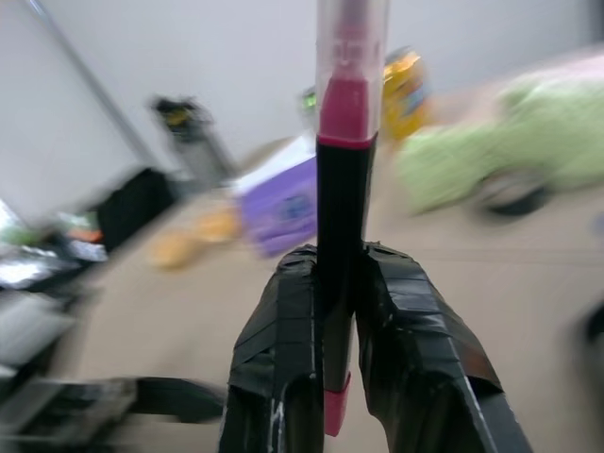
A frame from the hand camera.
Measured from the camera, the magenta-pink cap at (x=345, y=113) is 7 cm away.
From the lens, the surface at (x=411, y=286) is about 7 cm away.
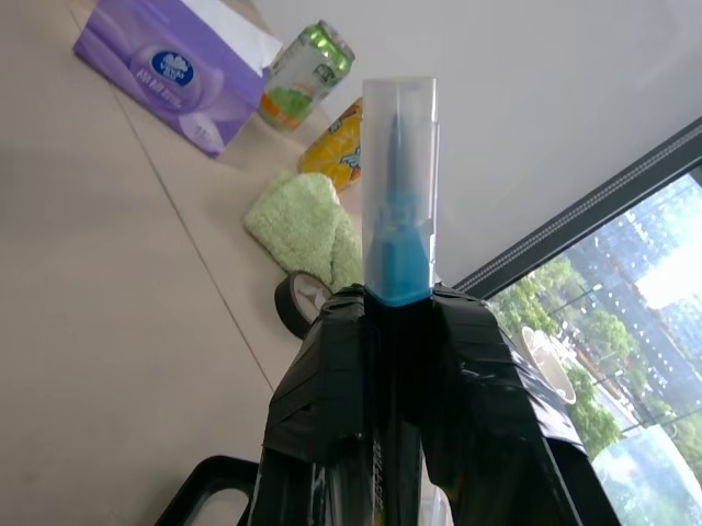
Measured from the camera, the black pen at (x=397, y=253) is 7 cm away.
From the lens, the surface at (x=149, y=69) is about 29 cm away.
